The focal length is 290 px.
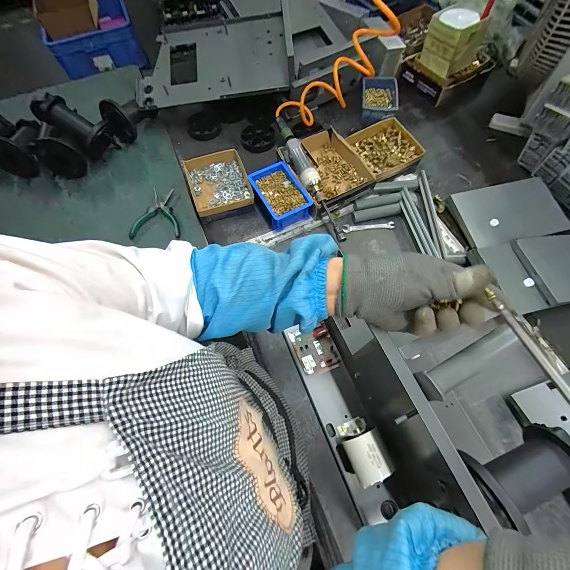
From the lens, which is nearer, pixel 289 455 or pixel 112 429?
pixel 112 429

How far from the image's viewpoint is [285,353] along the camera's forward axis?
1.835ft

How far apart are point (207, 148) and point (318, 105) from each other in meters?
0.342

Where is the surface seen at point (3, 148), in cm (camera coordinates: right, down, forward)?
(-70.4, -34.2, 71.6)

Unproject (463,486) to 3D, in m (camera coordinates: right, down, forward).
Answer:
(0.142, 0.160, 0.227)

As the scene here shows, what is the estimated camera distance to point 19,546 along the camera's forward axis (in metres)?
0.122

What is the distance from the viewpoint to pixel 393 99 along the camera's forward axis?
2.640 ft

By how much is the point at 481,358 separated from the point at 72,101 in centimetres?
126.0

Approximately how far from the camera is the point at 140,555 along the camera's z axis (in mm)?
159

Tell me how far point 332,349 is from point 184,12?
156.2 cm

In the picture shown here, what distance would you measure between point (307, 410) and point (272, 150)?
630mm

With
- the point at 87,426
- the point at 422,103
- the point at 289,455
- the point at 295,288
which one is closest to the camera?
the point at 87,426

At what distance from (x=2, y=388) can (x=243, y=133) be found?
778 millimetres

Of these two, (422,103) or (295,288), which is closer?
(295,288)

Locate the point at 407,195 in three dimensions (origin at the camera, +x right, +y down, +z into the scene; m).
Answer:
(0.290, -0.212, 0.679)

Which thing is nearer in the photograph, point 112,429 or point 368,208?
point 112,429

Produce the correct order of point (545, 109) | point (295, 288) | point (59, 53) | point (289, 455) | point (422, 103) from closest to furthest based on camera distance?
point (295, 288)
point (289, 455)
point (545, 109)
point (422, 103)
point (59, 53)

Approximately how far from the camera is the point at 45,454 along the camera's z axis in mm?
143

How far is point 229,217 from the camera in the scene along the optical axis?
67.8cm

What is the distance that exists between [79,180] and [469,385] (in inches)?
39.97

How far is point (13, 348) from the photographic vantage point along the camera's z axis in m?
0.158

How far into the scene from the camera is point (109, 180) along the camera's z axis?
0.732 metres

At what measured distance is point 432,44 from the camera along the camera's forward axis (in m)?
0.786
